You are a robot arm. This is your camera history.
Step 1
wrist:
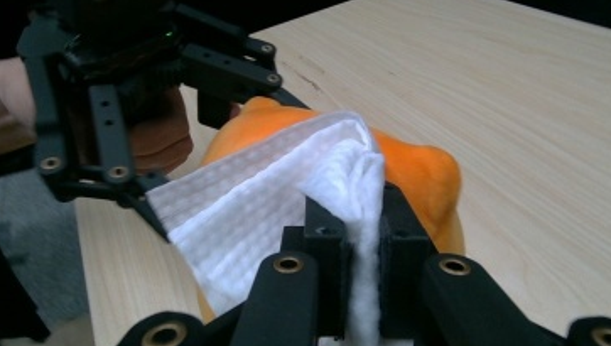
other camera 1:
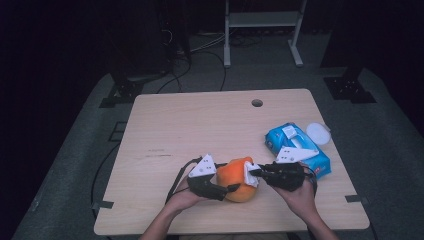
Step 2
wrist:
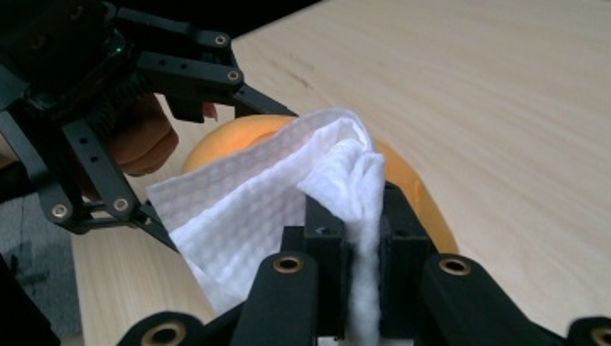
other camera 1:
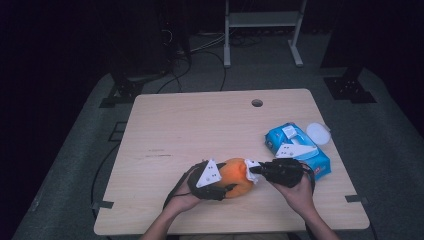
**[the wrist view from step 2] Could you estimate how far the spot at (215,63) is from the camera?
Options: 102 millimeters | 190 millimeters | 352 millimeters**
190 millimeters

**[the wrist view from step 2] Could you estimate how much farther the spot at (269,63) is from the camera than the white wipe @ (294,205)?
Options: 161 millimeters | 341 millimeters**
341 millimeters

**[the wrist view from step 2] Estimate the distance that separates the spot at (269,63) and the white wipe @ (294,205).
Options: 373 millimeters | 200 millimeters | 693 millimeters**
373 millimeters

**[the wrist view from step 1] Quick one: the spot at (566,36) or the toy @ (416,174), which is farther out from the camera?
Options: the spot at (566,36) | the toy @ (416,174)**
the spot at (566,36)

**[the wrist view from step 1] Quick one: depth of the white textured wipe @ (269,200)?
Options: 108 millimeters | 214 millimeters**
108 millimeters

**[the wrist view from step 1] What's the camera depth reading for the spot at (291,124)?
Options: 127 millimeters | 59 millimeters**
127 millimeters

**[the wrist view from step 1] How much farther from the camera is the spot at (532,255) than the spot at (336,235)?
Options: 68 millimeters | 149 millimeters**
149 millimeters

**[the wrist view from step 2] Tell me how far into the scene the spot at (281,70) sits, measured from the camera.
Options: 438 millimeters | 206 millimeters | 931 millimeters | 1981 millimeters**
438 millimeters

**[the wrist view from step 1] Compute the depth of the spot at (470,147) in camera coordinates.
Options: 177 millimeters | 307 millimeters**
307 millimeters

